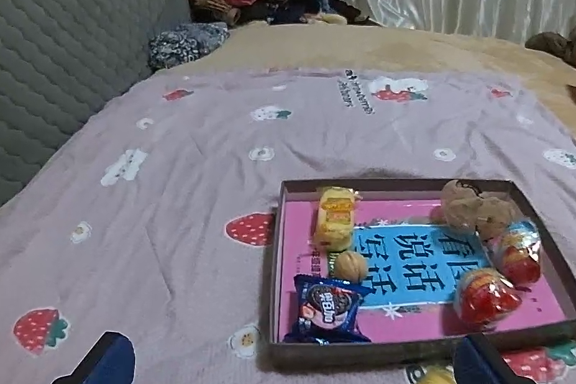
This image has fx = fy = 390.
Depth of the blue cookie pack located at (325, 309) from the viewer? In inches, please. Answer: Estimated at 12.5 in.
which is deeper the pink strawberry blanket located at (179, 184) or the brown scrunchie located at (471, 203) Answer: The more distant is the pink strawberry blanket.
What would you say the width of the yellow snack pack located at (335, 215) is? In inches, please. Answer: 1.6 in, roughly.
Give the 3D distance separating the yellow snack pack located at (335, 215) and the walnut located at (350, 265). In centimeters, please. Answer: 7.5 cm or so.
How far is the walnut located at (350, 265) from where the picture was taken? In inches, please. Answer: Looks like 14.0 in.
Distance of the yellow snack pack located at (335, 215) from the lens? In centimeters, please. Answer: Close to 41.4 cm.
